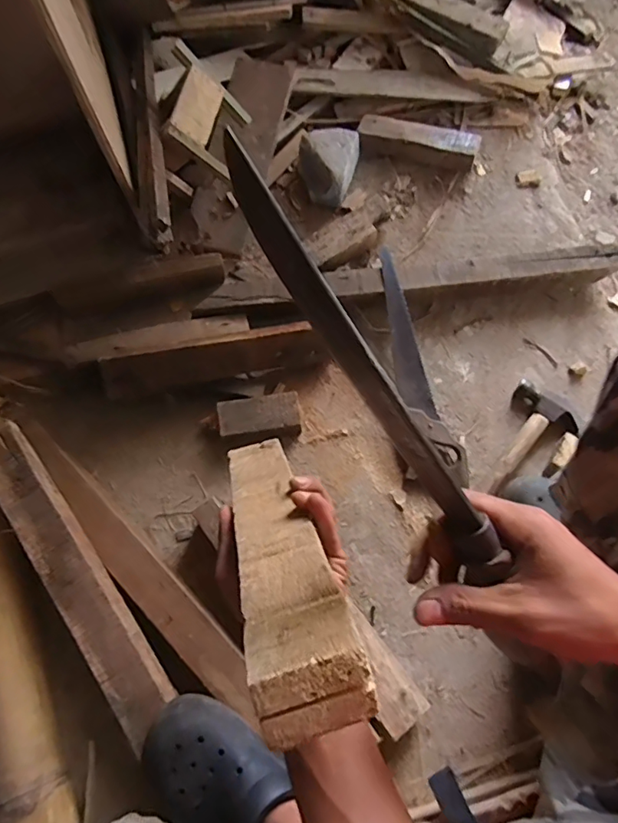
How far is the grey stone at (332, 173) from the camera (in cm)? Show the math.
Edge pixels: (331, 128), (330, 208)
True size: about 15.6 cm
Size in the image = sqrt((331 - 330)^2 + (208 - 128)^2) = 80 px
Focal length: about 500 px
Distance = focal length * true size / size in the image = 500 * 15.6 / 80 = 97.5 cm
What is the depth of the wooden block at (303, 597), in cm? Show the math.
Edge pixels: (232, 449), (327, 732)
True size: about 22.8 cm
Size in the image = sqrt((327 - 232)^2 + (732 - 449)^2) = 299 px
Distance = focal length * true size / size in the image = 500 * 22.8 / 299 = 38.1 cm
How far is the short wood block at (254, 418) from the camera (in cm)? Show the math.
Edge pixels: (218, 424), (301, 411)
True size: about 13.5 cm
Size in the image = sqrt((301 - 218)^2 + (424 - 411)^2) = 84 px
Distance = focal length * true size / size in the image = 500 * 13.5 / 84 = 80.4 cm
